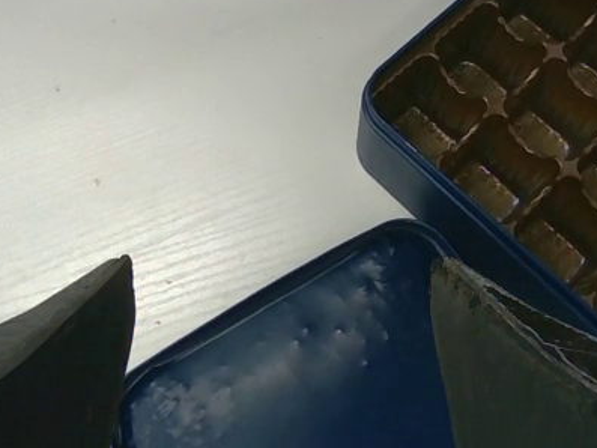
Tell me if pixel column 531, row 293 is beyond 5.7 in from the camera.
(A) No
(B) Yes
(B) Yes
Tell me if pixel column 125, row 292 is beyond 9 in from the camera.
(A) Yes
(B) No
(B) No
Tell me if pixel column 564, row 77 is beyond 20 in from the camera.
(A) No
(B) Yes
(A) No
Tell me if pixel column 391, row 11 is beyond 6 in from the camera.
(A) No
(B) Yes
(B) Yes
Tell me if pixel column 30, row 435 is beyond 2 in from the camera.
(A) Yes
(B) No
(A) Yes
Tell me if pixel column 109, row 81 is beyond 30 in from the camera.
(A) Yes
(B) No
(B) No
